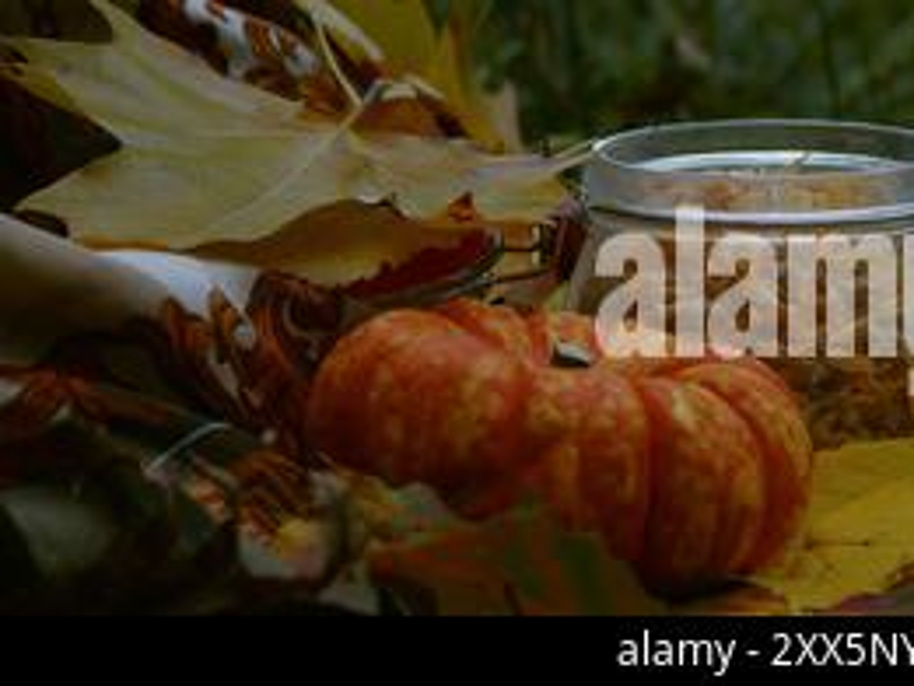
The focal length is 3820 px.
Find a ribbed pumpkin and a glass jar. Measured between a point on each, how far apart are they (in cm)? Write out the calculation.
Ribbed pumpkin: pixel (572, 435), depth ≈ 88.3 cm
Glass jar: pixel (796, 211), depth ≈ 95.5 cm
Offset across the image ≈ 7.5 cm
Depth offset = 95.5 − 88.3 = 7.2 cm
Straight-line distance = √(offset across the image² + depth offset²) = √(7.5² + 7.2²) = 10.4 cm
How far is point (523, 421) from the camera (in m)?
0.883
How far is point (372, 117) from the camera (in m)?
1.016
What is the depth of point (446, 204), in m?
0.955
